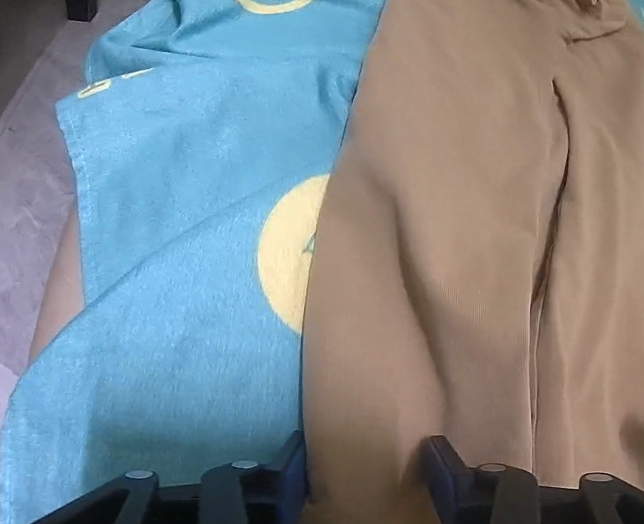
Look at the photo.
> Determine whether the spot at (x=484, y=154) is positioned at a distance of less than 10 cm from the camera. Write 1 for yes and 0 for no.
0
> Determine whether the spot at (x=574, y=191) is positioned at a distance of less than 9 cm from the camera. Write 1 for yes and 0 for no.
0
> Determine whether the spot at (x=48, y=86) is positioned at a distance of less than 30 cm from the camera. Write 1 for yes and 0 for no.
0
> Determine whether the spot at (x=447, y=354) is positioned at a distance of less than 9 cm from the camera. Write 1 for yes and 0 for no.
0
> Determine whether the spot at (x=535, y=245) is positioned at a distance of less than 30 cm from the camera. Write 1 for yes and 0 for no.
1
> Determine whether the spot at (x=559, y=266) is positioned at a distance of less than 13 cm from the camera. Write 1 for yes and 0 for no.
0
